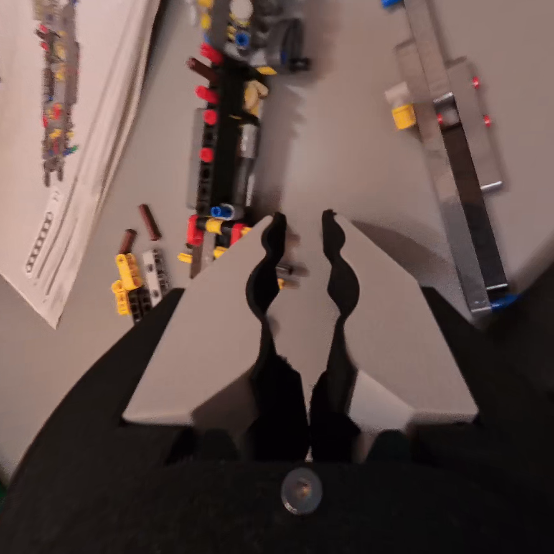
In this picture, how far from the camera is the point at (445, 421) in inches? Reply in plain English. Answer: The camera is 2.5 inches from the point at (445, 421).
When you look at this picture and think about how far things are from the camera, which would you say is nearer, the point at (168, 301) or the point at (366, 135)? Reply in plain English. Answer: Pretty sure it's the point at (168, 301).
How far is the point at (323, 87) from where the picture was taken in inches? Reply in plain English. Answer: The depth is 6.1 inches.
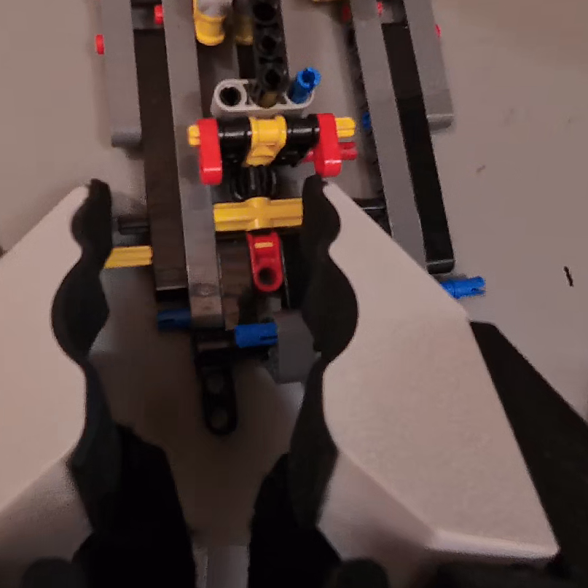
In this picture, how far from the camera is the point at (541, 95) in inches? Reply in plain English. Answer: The camera is 7.1 inches from the point at (541, 95).
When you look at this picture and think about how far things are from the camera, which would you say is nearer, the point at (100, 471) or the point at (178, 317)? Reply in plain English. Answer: Pretty sure it's the point at (100, 471).
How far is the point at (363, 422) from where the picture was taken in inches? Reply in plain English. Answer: The depth is 3.1 inches.
